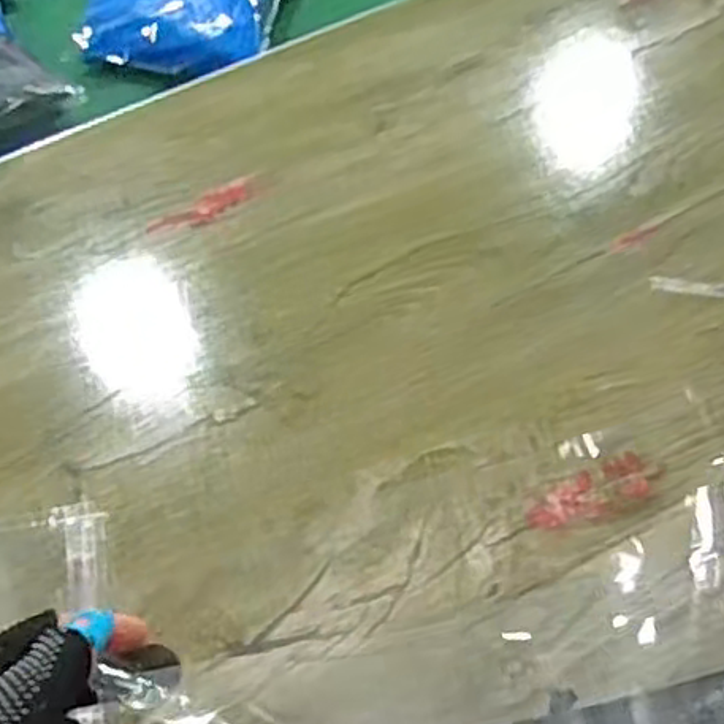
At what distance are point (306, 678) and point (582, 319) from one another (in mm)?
247

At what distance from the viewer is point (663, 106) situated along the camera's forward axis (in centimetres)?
65.0

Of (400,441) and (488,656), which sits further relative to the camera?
(400,441)

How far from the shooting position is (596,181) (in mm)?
620

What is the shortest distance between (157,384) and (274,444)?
0.077m

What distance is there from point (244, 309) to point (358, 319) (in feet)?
0.213

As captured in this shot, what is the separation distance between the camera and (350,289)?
572 mm

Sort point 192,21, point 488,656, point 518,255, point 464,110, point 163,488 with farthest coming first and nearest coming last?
1. point 192,21
2. point 464,110
3. point 518,255
4. point 163,488
5. point 488,656

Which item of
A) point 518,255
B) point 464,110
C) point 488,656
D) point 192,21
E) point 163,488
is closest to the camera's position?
point 488,656

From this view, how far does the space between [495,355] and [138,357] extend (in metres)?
0.197

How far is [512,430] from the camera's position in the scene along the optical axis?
52.1 centimetres

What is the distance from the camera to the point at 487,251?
59.0cm

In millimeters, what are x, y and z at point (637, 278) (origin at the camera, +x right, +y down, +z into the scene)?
(152, -46, 572)

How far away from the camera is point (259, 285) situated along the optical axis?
0.571m

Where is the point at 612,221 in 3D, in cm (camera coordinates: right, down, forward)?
(14.5, -8.2, 60.3)

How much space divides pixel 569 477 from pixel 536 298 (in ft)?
0.367

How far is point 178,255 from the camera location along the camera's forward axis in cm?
59.0

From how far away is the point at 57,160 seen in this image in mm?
639

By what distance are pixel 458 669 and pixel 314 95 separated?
0.377 metres

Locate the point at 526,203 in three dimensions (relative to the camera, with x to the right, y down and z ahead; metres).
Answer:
(0.097, -0.094, 0.613)

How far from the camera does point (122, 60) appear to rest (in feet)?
4.297

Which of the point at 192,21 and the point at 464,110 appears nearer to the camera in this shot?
the point at 464,110

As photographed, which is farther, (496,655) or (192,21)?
(192,21)
